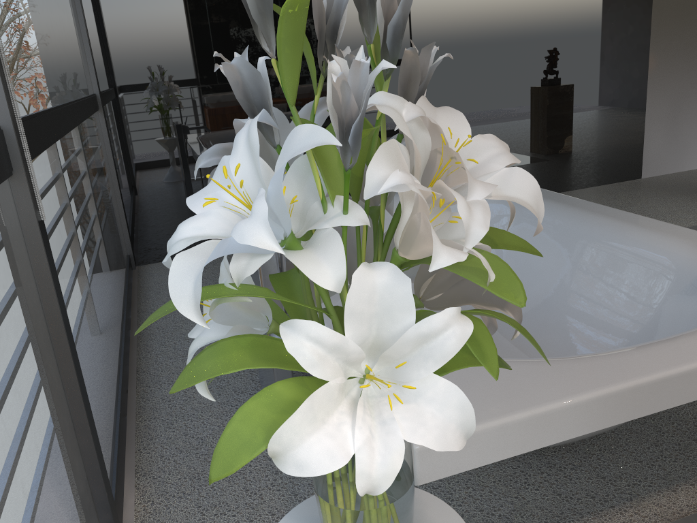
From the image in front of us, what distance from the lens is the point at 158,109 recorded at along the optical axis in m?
3.67

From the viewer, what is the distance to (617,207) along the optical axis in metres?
4.21

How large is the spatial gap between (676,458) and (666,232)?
0.73 m

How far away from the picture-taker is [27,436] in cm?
128

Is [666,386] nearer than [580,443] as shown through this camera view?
Yes

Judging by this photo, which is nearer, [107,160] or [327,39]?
[327,39]

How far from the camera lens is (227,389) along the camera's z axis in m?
2.28

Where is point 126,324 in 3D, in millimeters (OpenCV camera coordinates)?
(-1014, 315, 2753)

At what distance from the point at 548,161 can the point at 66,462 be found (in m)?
3.88

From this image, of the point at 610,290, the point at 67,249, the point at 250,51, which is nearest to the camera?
the point at 610,290

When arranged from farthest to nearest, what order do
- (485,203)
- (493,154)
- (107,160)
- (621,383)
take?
1. (107,160)
2. (621,383)
3. (493,154)
4. (485,203)

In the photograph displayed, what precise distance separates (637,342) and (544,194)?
0.91 metres

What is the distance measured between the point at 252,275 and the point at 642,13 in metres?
4.12

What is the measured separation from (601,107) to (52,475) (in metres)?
4.37

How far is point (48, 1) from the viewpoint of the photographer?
350cm

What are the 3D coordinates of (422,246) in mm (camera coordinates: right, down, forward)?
(71, -9, 581)

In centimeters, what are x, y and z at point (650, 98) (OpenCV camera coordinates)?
(239, -125, 479)

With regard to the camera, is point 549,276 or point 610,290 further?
point 549,276

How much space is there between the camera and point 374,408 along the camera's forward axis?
0.60 meters

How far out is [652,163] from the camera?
16.3 feet

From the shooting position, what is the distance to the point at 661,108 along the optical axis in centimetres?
485

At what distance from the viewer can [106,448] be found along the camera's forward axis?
2.23m

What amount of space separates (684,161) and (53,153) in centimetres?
478
